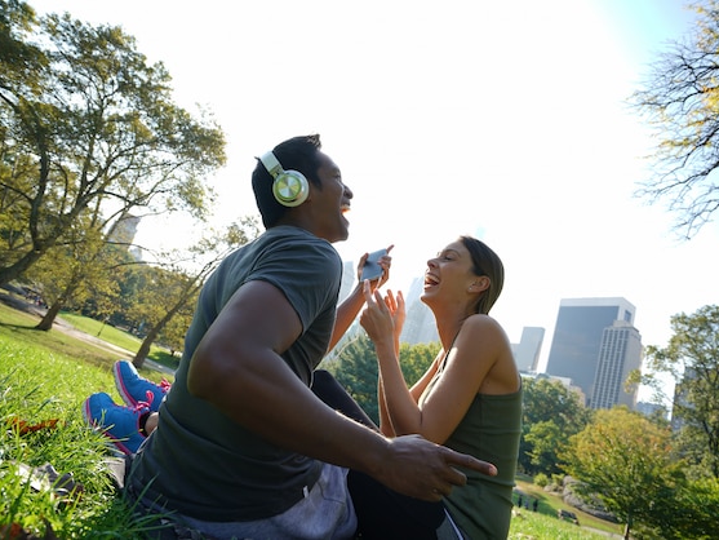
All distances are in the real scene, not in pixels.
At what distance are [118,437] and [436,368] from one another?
2.15 m

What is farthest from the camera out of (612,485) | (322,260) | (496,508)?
(612,485)

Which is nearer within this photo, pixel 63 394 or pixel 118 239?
pixel 63 394

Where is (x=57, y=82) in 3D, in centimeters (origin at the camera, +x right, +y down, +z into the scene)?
(-1160, -721, 1673)

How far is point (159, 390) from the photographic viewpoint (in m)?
3.54

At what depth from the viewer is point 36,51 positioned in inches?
618

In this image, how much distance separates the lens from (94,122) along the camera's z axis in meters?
17.7

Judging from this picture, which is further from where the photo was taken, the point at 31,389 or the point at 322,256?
the point at 31,389

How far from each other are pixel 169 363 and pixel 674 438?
45.6m

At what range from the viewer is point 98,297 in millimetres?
26477

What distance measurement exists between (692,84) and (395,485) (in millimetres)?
10590

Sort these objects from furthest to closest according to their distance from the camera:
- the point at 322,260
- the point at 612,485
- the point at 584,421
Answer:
the point at 584,421
the point at 612,485
the point at 322,260

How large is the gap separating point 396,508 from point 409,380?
107ft

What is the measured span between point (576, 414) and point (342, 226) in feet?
242

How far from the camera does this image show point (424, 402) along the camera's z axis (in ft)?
7.13

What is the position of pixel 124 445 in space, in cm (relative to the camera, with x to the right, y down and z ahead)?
(-150, 112, 278)

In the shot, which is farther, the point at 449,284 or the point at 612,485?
the point at 612,485

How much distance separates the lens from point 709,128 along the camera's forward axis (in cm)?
835

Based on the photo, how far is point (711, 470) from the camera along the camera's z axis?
79.9 feet

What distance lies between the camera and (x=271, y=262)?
1305 mm

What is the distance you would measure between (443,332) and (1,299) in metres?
39.0

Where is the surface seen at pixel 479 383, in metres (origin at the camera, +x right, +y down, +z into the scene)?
(0.58, 0.55, 2.13)

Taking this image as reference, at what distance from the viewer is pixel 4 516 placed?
1203 mm
